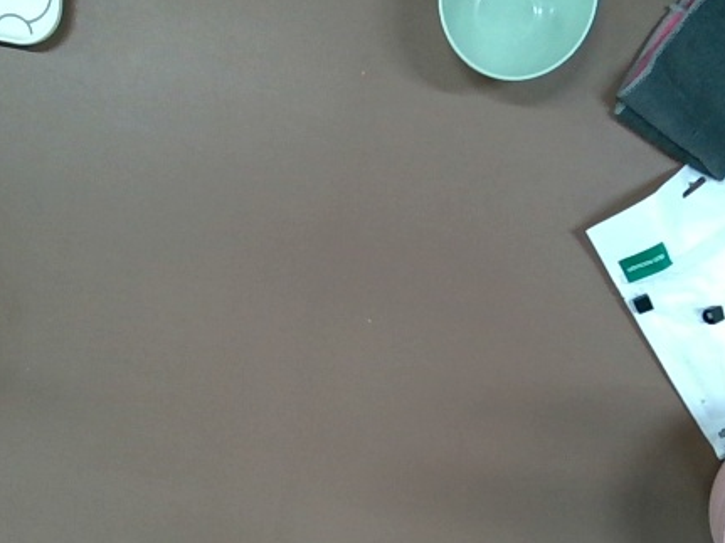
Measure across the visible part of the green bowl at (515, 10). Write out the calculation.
Actual span ≈ 11.6 cm
Edge pixels: (441, 16), (592, 16)
Apparent span = 592 - 441 = 151 px
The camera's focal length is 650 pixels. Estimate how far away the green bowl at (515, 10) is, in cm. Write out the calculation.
Distance from the camera = focal length × actual span / apparent span = 650 × 11.6 / 151 = 49.9 cm
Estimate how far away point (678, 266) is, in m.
0.577
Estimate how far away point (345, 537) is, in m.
0.660
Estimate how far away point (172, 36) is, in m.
0.545
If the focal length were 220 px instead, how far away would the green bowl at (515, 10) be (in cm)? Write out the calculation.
Distance from the camera = focal length × actual span / apparent span = 220 × 11.6 / 151 = 16.9 cm
